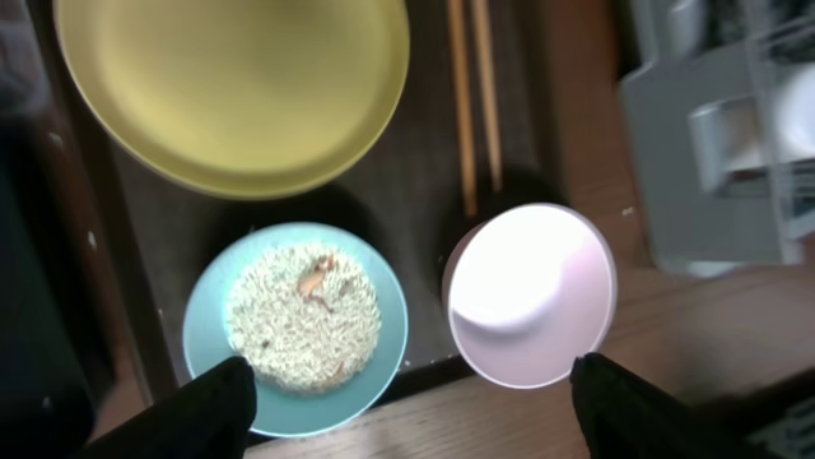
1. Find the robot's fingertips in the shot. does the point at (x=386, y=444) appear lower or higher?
The point at (x=386, y=444) is lower in the shot.
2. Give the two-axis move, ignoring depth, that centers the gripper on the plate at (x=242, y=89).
Translate 10.2 centimetres to the left and 3.9 centimetres up.
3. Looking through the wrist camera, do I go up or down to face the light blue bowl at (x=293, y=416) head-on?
Looks like down.
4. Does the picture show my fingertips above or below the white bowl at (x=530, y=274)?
The fingertips appear below the white bowl at (x=530, y=274) in the picture.
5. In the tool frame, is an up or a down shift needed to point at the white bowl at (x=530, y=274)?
For pointing at the white bowl at (x=530, y=274), the required vertical shift in gripper coordinates is down.
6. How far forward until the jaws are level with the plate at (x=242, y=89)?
It's 19.1 centimetres.
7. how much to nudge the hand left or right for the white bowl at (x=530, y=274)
8.9 centimetres to the right, roughly.
